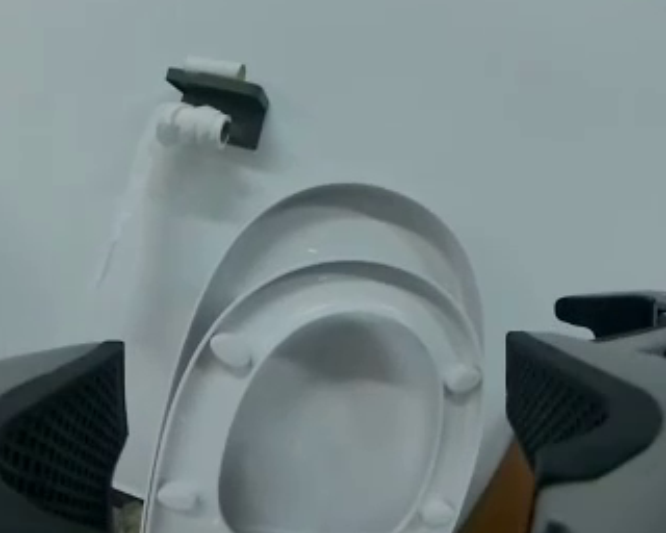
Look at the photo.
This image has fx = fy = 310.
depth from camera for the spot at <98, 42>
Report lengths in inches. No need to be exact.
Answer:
18
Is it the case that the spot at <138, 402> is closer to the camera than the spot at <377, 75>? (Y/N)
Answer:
N.
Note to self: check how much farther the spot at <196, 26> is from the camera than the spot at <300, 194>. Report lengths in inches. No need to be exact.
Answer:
5
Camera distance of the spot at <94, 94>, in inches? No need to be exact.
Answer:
19
